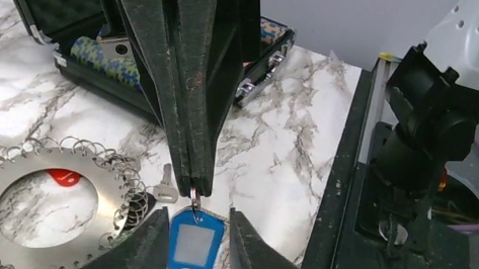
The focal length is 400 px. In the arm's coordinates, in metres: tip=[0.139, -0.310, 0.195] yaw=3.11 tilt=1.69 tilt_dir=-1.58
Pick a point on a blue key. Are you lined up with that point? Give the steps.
Blue key: at (195, 246)
Spot straight below the gripper: (197, 227)
Gap right in the picture ≈ 0.001 m
Gap up in the picture ≈ -0.004 m
Picture right, in the arm's axes = (cos(yaw), sin(yaw)) = (cos(3.11), sin(3.11)) = (-1.000, 0.032)
Picture up, in the arm's axes = (-sin(yaw), cos(yaw)) = (-0.032, -1.000)
Move = gap right · picture right + gap up · picture up = 0.001 · (-1.000, 0.032) + (-0.004) · (-0.032, -1.000) = (-0.001, 0.004) m
Goal = tip + move = (0.139, -0.310) + (-0.001, 0.004) = (0.138, -0.306) m
Length of the move = √((-0.001)² + 0.004²) = 0.004 m
Lined up (within 0.02 m)? 0.004 < 0.02, so yes
